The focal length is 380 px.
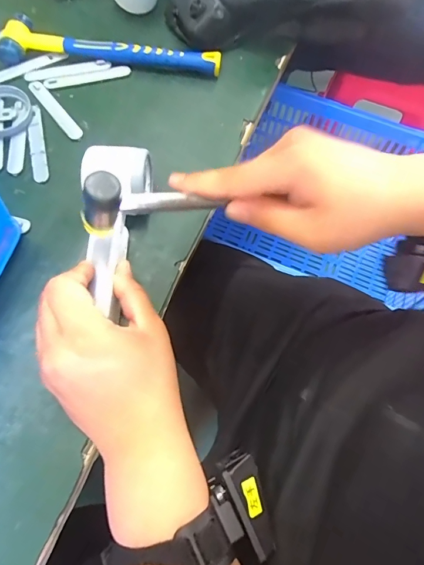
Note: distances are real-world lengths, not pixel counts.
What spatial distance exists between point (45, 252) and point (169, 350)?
159 mm

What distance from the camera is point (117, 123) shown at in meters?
0.41

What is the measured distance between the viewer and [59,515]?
27.6 cm

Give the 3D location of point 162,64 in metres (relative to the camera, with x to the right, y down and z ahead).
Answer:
(-0.055, -0.245, 0.432)

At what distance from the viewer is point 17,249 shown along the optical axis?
1.157ft

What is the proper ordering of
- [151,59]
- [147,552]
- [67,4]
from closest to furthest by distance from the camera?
[147,552]
[151,59]
[67,4]

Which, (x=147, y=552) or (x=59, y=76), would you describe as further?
(x=59, y=76)

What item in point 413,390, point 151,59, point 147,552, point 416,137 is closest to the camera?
point 147,552

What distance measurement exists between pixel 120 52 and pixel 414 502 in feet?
1.60

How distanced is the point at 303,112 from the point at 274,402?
778mm

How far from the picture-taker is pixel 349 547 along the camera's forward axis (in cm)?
22.1

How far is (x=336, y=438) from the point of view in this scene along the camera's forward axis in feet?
0.93

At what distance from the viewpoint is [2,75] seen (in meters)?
0.42

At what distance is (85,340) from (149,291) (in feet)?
0.35

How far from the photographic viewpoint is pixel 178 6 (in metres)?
0.45

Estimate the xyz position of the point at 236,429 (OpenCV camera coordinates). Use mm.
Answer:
(27, 162, 425)

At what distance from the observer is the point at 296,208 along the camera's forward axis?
10.36 inches

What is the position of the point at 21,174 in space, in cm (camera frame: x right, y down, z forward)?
(-18.9, -10.7, 38.1)

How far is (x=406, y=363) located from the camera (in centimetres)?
27.4

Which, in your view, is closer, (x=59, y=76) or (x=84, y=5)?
(x=59, y=76)

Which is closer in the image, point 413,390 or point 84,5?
point 413,390

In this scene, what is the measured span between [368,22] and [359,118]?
1.518 ft

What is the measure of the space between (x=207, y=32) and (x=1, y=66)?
0.23m
